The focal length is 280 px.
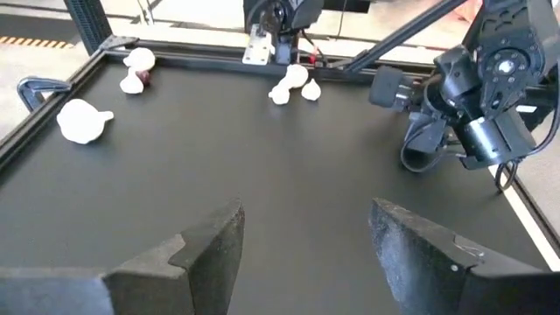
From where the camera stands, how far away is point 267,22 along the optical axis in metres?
0.538

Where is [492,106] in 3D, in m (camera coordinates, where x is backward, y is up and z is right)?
(-0.311, 0.060, 0.233)

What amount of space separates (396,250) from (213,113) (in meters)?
0.450

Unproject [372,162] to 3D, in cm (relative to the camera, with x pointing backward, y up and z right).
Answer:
(-43.9, -0.3, 13.9)

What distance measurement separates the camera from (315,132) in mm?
477

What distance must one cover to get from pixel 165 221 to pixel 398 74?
398 mm

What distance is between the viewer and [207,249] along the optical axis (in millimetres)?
67

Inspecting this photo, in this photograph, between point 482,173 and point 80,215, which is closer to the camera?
point 80,215

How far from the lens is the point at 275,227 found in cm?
34.9

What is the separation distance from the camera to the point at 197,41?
0.649m

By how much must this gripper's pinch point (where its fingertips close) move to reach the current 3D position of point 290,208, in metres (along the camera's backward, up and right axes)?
(-0.260, -0.043, 0.001)

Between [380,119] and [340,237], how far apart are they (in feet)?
0.858

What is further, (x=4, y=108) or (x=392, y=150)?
(x=4, y=108)

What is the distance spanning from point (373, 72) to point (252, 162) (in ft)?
1.146

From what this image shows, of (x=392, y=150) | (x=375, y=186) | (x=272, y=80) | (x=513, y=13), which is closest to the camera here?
(x=513, y=13)

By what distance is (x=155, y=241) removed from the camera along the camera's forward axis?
327 mm

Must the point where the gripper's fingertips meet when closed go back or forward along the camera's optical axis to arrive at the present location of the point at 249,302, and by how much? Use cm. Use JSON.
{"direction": "forward", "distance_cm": 18.0}

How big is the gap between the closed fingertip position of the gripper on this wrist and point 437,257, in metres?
0.051

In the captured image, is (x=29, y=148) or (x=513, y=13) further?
(x=29, y=148)

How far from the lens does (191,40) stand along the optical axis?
650 mm

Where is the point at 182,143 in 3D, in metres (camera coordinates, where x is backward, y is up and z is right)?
(-0.437, 0.026, -0.154)

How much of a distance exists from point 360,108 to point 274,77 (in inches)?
7.36

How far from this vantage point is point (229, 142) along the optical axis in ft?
1.467

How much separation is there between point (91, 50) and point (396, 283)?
5.405 feet

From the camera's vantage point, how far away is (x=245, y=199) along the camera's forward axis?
1.231 ft

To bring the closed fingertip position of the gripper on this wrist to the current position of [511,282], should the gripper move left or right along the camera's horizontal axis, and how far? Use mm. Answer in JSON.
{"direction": "right", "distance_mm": 29}

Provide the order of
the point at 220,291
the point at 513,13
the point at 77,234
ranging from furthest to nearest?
the point at 77,234
the point at 513,13
the point at 220,291
